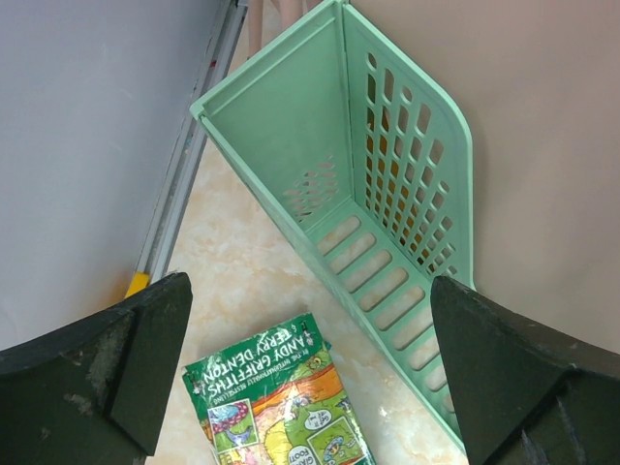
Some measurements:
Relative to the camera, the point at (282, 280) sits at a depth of 43.5 centimeters.
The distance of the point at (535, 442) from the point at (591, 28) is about 14.4 centimeters.
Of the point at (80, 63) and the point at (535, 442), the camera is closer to the point at (535, 442).
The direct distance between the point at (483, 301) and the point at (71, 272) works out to 40.6 centimeters.
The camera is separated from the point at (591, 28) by 14.8 centimeters.
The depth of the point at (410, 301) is 41.2 centimeters.
